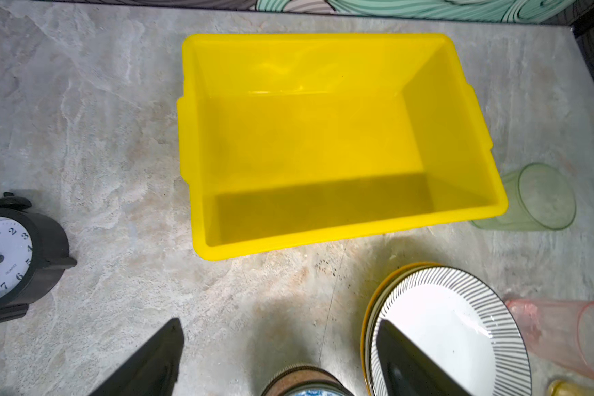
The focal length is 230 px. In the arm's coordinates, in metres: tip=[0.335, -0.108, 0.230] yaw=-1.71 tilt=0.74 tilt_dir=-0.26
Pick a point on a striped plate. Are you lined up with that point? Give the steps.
Striped plate: pixel (446, 310)
Going straight down, the gripper lands at: (258, 285)
Offset right in the picture ≈ 0.260 m
Offset up in the picture ≈ -0.033 m
Picture right, in the arm's axes = (cos(yaw), sin(yaw)) = (cos(-1.71), sin(-1.71)) = (-0.139, -0.990)
Picture up, in the arm's axes = (-sin(yaw), cos(yaw)) = (0.990, -0.139)
Move = offset right × picture right + offset up × picture up = 0.260 × (-0.139, -0.990) + (-0.033) × (0.990, -0.139) = (-0.069, -0.253) m
New position = tip + move = (0.335, -0.108) + (-0.069, -0.253) = (0.266, -0.361) m
Length of the move = √((-0.069)² + (-0.253)²) = 0.262 m
Lined up (within 0.02 m)? 0.262 ≥ 0.02, so no
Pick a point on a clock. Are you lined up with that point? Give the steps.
Clock: pixel (15, 258)
Going straight down, the gripper lands at: (258, 285)
Offset right in the picture ≈ -0.272 m
Offset up in the picture ≈ 0.033 m
Picture right, in the arm's axes = (cos(yaw), sin(yaw)) = (cos(-1.71), sin(-1.71)) = (-0.139, -0.990)
Picture up, in the arm's axes = (-sin(yaw), cos(yaw)) = (0.990, -0.139)
Move = offset right × picture right + offset up × picture up = -0.272 × (-0.139, -0.990) + 0.033 × (0.990, -0.139) = (0.070, 0.265) m
New position = tip + move = (0.335, -0.108) + (0.070, 0.265) = (0.405, 0.157) m
Length of the move = √(0.070² + 0.265²) = 0.274 m
Lined up (within 0.02 m)? 0.274 ≥ 0.02, so no
